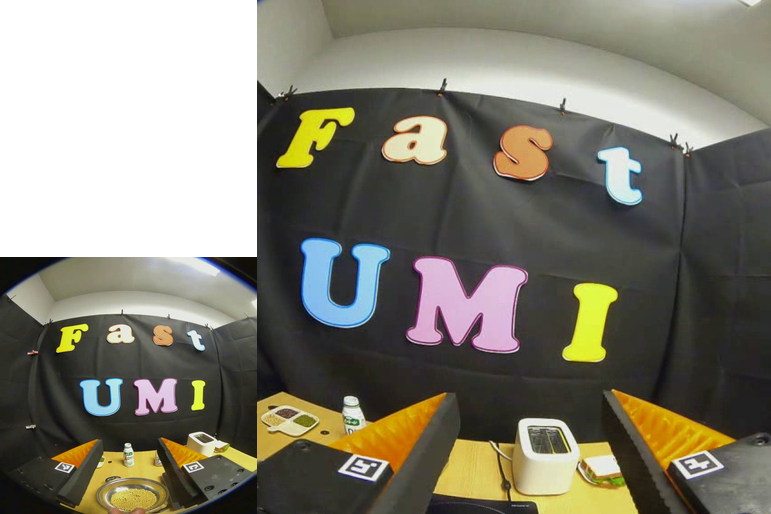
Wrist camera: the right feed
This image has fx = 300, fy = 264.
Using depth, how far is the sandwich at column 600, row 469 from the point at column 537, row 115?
1.43 m

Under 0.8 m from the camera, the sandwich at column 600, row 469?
yes

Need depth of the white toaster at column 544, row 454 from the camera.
0.46 m

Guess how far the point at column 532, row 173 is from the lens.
1.06 m

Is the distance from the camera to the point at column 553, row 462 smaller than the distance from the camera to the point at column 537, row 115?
yes

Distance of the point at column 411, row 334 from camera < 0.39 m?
no

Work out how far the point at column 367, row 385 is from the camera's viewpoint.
0.85 m

